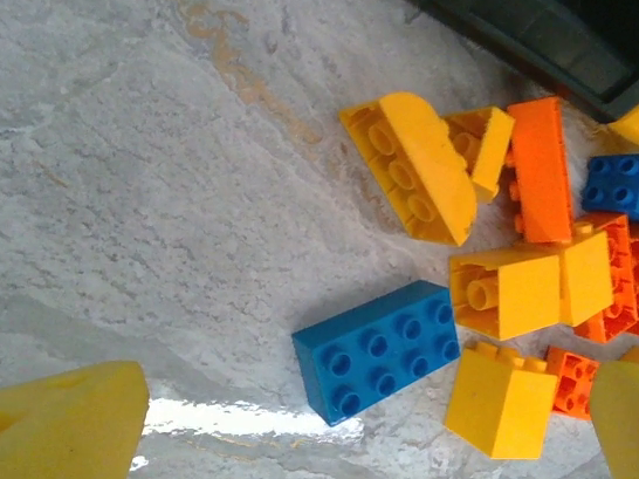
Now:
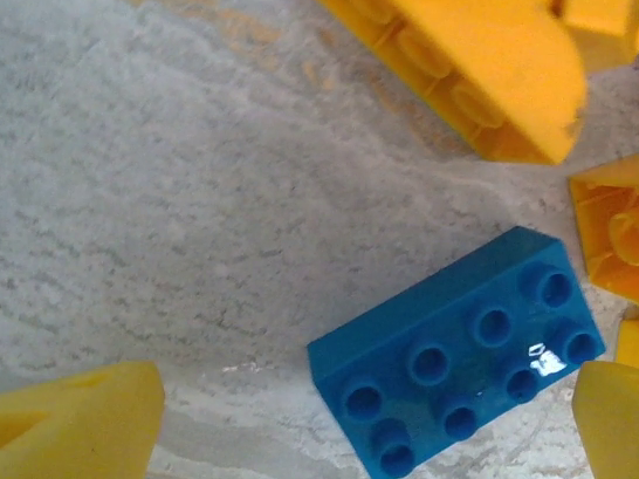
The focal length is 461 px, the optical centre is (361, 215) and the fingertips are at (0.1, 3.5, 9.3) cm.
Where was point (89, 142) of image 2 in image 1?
[196, 175]
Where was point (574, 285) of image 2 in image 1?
[451, 313]
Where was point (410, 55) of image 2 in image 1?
[390, 173]
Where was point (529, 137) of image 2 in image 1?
[449, 229]
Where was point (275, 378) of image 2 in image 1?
[267, 354]
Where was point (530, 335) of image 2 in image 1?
[428, 339]
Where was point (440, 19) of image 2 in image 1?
[422, 164]
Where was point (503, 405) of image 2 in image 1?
[407, 380]
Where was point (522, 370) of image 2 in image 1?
[422, 358]
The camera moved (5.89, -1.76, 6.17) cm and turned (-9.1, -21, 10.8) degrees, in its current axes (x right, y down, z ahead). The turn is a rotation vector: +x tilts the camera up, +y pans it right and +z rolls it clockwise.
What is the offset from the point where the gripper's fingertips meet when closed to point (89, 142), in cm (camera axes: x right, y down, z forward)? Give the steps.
In image 1: (196, 175)
Lens distortion: small
Without the rotation = (196, 175) rotated by (9.1, 21, -10.8) degrees = (358, 119)
Parallax in x = 358 − 89 = 269 px
Pixels from centre = 358 − 361 = -3 px
Depth = (focal length × move right − pixels from centre × move ahead) ÷ parallax = (461 × 5.89 − (-3) × 6.17) ÷ 269 = (2715.29 − (-18.51)) ÷ 269 = 2733.8 ÷ 269 = 10.2 cm
Right of the camera = (x − centre x) × depth ÷ focal length = (89 − 361) × 10.2 ÷ 461 = -6.0 cm
Down from the camera = (y − centre y) × depth ÷ focal length = (142 − 215) × 10.2 ÷ 461 = -1.6 cm
From the fingertips = (right, down, depth) − fingertips = (-6.0, -1.6, 10.2) − (0.1, 3.5, 9.3) = (-6.1, -5.1, 0.9) cm
Between the fingers? no
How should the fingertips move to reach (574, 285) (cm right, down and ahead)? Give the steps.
In image 1: (451, 313)
Lens distortion: small
Without the rotation = (451, 313) rotated by (9.1, 21, -10.8) degrees = (658, 209)
Parallax in x = 658 − 574 = 84 px
Pixels from centre = 658 − 361 = 297 px
Depth = (focal length × move right − pixels from centre × move ahead) ÷ parallax = (461 × 5.89 − 297 × 6.17) ÷ 84 = (2715.29 − 1832.49) ÷ 84 = 882.8 ÷ 84 = 10.5 cm
Right of the camera = (x − centre x) × depth ÷ focal length = (574 − 361) × 10.5 ÷ 461 = 4.9 cm
Down from the camera = (y − centre y) × depth ÷ focal length = (285 − 215) × 10.5 ÷ 461 = 1.6 cm
From the fingertips = (right, down, depth) − fingertips = (4.9, 1.6, 10.5) − (0.1, 3.5, 9.3) = (4.8, -1.9, 1.2) cm
Between the fingers? no
